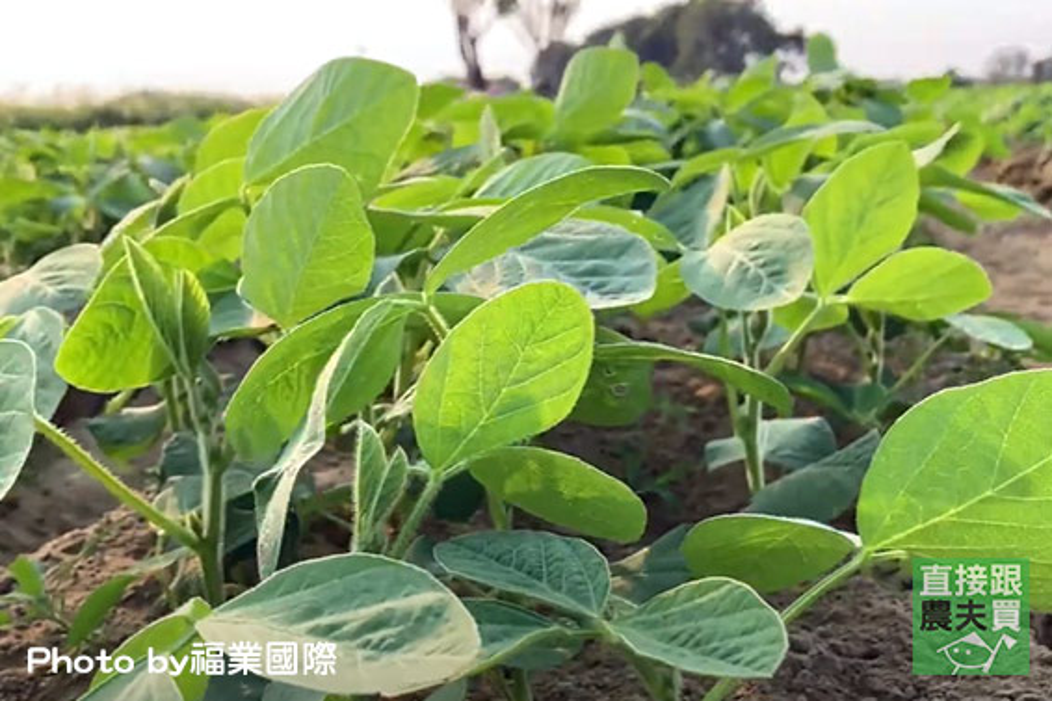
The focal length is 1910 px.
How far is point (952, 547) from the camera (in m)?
0.481
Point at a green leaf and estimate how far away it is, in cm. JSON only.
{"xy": [357, 621], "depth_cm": 43.3}
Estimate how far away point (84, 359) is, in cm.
55.4
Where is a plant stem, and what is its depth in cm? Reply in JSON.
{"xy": [209, 501], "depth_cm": 58.7}
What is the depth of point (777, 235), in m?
0.596
